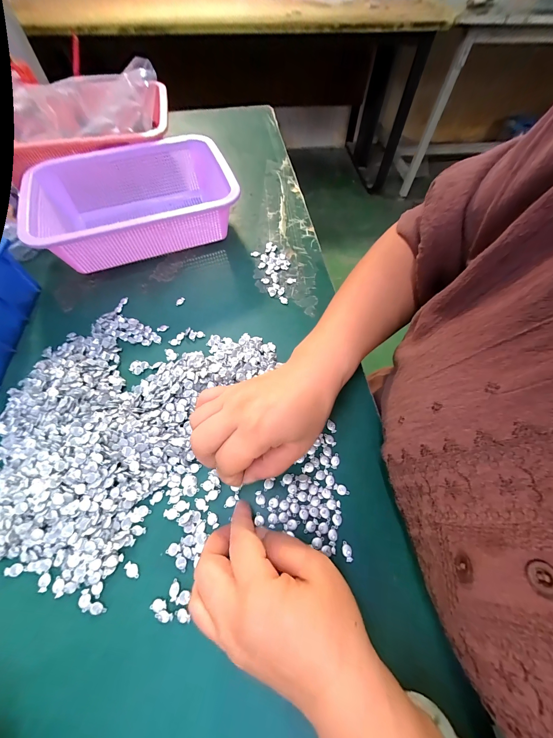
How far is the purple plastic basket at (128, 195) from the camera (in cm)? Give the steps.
Edge pixels: (17, 229), (240, 187)
Physical size: about 32.6 cm
Size in the image = sqrt((240 - 17)^2 + (229 - 187)^2) = 227 px
Focal length: about 280 px
Distance from the camera = focal length * physical size / size in the image = 280 * 32.6 / 227 = 40.2 cm
